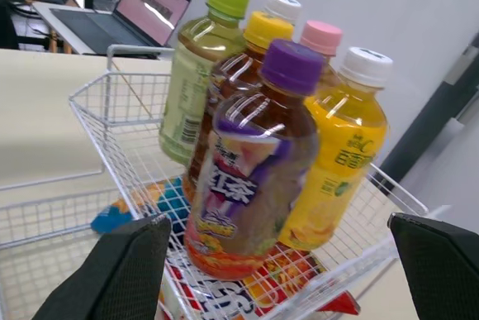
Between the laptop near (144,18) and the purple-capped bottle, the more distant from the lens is the laptop.
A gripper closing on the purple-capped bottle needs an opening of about 5.4 centimetres.
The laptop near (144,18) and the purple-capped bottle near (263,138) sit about 121.0 centimetres from each other.
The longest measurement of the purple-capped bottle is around 15.7 centimetres.
